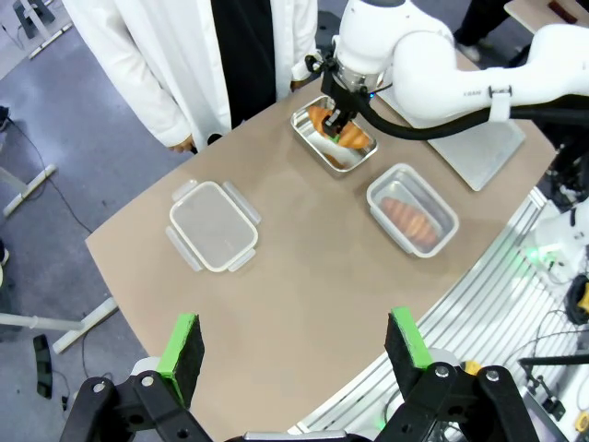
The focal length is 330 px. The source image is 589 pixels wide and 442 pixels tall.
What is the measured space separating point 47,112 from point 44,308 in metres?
1.398

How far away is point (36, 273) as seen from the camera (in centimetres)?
151.1

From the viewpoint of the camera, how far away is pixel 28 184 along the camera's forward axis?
1.680m

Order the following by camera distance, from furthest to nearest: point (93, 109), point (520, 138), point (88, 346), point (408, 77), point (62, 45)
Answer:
point (62, 45) > point (93, 109) > point (88, 346) > point (520, 138) > point (408, 77)

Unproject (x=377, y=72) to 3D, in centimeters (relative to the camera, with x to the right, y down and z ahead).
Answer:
(13.3, -23.9, 49.1)

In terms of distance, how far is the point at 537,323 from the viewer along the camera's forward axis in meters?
0.766

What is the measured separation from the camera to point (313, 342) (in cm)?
62.2

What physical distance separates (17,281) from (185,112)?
173.7 cm

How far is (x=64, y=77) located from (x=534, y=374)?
124.20 inches

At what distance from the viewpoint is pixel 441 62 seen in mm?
390

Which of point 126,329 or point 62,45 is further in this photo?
point 62,45

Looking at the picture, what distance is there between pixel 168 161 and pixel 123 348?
1.014m

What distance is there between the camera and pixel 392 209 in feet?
2.270

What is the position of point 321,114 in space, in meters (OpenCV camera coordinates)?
(0.057, -0.226, 0.688)

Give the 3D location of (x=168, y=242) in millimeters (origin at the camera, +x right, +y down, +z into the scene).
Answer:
(-271, 45, 682)

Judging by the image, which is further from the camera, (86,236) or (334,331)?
(86,236)

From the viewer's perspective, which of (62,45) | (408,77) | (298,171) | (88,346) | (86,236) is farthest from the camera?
(62,45)

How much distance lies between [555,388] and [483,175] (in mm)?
690

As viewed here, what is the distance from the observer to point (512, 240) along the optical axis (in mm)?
845

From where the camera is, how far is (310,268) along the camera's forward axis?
2.196 feet

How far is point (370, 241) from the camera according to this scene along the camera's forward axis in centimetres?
69.1

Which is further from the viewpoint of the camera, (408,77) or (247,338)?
(247,338)

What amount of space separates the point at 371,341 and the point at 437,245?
0.761 ft
